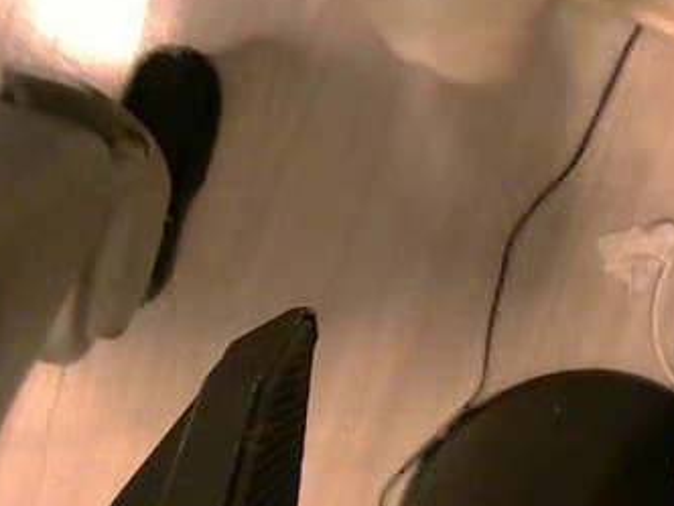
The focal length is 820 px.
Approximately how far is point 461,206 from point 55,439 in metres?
0.39

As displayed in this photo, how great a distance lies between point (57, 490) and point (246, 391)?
0.69 meters

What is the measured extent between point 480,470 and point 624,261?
0.24m

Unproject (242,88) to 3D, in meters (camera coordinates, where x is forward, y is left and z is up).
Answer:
(0.644, 0.072, 0.127)

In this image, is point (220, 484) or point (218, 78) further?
point (218, 78)

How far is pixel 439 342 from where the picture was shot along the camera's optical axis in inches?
28.49

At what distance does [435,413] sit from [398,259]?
153mm

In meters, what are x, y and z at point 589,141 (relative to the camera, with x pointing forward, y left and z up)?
(0.684, -0.217, 0.096)

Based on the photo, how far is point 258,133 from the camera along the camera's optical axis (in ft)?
2.15

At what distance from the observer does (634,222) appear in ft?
2.34

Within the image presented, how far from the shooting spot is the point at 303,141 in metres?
0.66

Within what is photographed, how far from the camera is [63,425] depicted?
70.3 centimetres

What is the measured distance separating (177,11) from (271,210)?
16.7 cm

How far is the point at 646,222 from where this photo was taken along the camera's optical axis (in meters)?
0.71

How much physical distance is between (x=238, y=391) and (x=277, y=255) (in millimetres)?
597

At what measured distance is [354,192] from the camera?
0.68m

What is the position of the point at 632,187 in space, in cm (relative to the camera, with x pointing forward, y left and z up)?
(70.4, -26.2, 5.8)

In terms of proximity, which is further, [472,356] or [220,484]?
[472,356]

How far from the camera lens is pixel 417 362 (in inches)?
28.61

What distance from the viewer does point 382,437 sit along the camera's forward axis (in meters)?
0.74
